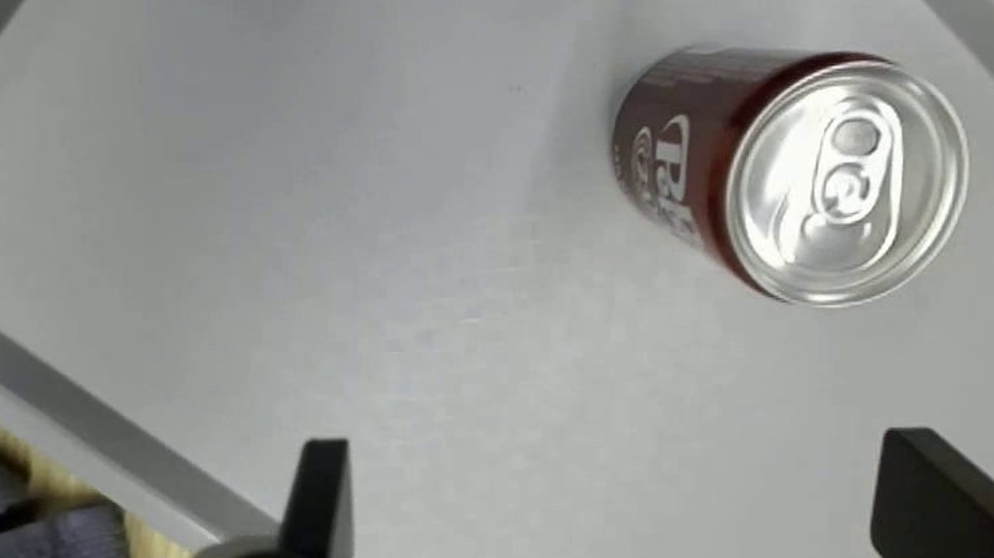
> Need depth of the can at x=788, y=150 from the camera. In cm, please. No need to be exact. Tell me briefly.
Its depth is about 21 cm.
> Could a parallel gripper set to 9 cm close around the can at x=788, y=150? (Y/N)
Y
